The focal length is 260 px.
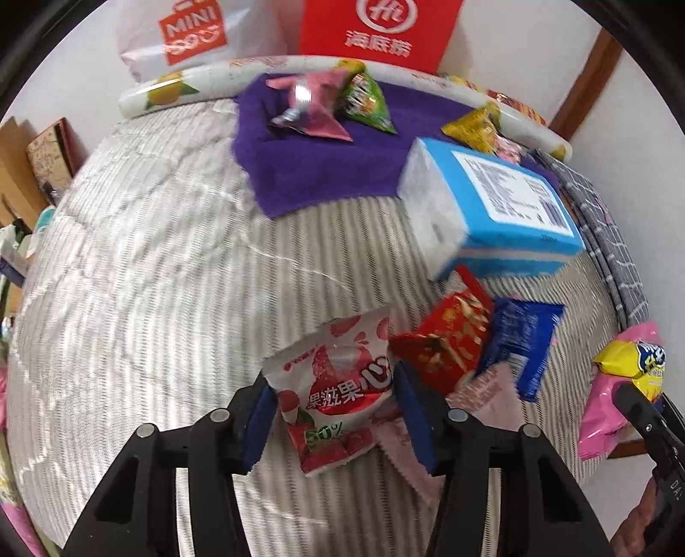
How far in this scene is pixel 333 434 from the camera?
106mm

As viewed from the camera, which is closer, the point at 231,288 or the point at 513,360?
the point at 513,360

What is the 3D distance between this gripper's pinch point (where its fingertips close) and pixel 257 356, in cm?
4.2

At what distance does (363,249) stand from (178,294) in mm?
123

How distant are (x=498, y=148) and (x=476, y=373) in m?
0.288

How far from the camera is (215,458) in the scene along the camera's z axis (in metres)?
0.058

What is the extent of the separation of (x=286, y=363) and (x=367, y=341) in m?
0.036

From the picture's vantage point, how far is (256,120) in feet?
0.550

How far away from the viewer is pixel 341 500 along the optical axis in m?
0.105

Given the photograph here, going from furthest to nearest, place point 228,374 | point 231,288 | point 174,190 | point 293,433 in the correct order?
point 174,190
point 231,288
point 228,374
point 293,433

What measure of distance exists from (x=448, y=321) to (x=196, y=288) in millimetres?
146

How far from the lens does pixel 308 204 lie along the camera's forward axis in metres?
0.183

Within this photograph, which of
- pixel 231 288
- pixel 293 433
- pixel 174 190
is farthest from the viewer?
pixel 174 190

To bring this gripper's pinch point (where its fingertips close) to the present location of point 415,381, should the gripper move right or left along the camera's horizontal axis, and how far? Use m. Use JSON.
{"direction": "right", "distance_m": 0.031}

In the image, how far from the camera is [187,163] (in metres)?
0.195

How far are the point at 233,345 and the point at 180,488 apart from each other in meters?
0.088

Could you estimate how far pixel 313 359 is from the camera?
10.4 centimetres

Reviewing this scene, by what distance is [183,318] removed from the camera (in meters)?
0.134

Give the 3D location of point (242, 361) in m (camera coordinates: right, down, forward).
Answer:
(-0.050, 0.034, 0.130)

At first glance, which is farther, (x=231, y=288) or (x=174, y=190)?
(x=174, y=190)

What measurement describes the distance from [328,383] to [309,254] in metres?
0.089

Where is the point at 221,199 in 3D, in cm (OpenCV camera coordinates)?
(-8.8, -7.5, 17.8)

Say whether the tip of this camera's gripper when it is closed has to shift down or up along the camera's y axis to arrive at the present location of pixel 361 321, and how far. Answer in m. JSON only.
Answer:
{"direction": "up", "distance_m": 0.025}

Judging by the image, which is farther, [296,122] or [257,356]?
[296,122]

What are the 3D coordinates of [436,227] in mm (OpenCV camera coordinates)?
(62, -44, 153)

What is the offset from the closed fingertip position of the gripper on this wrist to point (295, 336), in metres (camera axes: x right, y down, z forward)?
(-0.022, -0.014, 0.010)

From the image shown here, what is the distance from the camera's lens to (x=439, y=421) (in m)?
0.074
